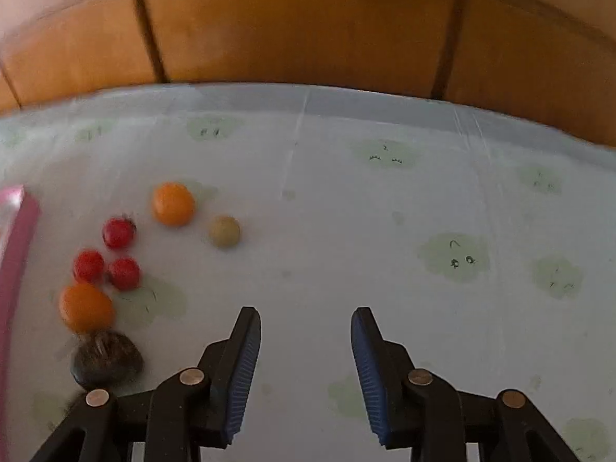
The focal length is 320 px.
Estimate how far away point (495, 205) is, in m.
0.258
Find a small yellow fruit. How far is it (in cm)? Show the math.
Location: (223, 232)
Edges: (224, 215), (224, 248)
Size in pixels = 248 - 215 = 33 px
Actual size: about 2.4 cm
Depth = focal length * actual size / size in pixels = 320 * 2.4 / 33 = 23.3 cm
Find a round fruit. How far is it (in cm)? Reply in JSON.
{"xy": [174, 206], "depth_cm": 23.0}
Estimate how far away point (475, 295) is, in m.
0.210
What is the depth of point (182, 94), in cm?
36.0
